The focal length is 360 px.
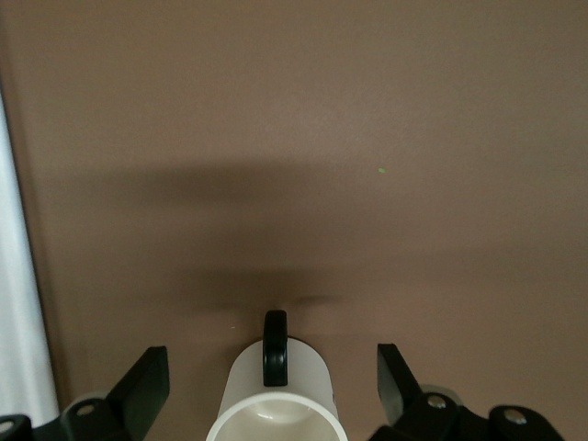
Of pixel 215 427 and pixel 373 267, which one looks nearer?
pixel 215 427

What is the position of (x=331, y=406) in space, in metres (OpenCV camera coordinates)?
(0.024, 0.126, 0.241)

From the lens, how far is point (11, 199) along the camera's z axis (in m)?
0.276

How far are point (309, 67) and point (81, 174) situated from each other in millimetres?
193

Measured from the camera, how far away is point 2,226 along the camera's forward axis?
0.923 ft

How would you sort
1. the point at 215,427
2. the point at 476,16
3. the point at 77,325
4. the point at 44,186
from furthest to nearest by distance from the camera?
1. the point at 77,325
2. the point at 44,186
3. the point at 476,16
4. the point at 215,427

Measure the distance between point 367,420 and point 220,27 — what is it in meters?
0.346

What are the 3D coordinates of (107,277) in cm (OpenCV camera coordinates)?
(-15.5, 4.5, 29.0)

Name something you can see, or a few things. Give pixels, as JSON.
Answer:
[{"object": "mug", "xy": [276, 404]}]

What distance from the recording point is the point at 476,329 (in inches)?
11.82

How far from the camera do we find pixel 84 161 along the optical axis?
273 millimetres

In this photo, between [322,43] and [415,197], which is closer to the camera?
[322,43]

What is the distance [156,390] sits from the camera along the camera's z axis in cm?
13.6

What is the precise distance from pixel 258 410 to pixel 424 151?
26.0 cm

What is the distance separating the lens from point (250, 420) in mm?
308

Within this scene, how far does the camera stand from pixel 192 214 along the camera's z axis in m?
0.281

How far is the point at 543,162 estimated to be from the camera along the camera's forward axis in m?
0.275

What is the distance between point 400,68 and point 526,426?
0.784 feet
